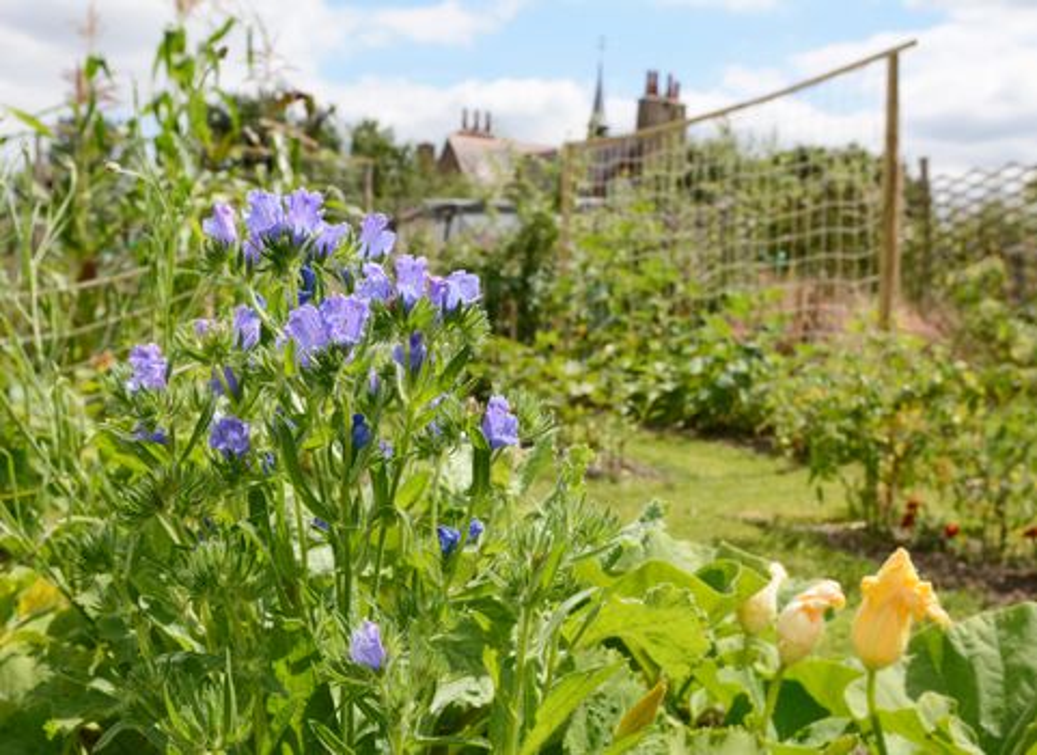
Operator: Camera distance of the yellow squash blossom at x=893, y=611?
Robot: roughly 7.1 ft
